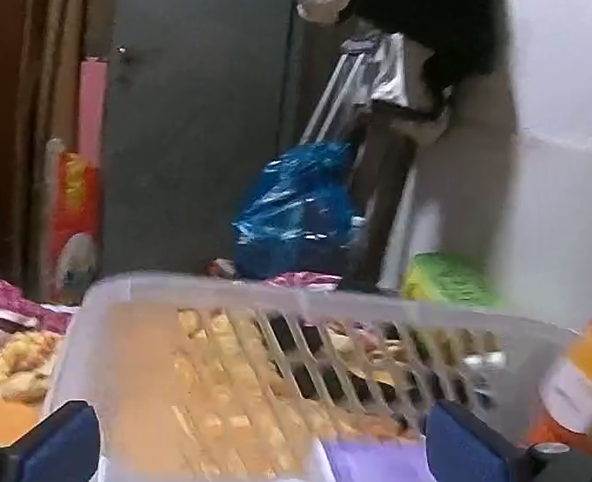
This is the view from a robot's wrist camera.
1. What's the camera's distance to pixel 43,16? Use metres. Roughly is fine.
approx. 2.32m
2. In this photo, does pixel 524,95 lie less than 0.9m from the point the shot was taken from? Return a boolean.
false
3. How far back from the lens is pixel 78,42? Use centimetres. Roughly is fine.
approx. 250cm
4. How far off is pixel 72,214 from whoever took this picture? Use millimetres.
approx. 2472mm
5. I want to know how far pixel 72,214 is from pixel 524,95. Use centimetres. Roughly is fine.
approx. 180cm
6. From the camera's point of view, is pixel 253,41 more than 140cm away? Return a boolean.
true
